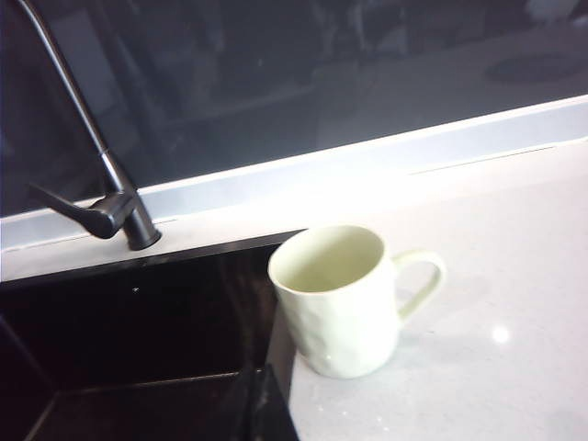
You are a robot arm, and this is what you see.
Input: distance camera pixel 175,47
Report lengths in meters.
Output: 0.549 meters
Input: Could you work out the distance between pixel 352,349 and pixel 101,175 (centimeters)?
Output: 42.3 centimeters
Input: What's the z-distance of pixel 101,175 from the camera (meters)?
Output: 0.558 meters
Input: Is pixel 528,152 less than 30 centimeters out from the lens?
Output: no
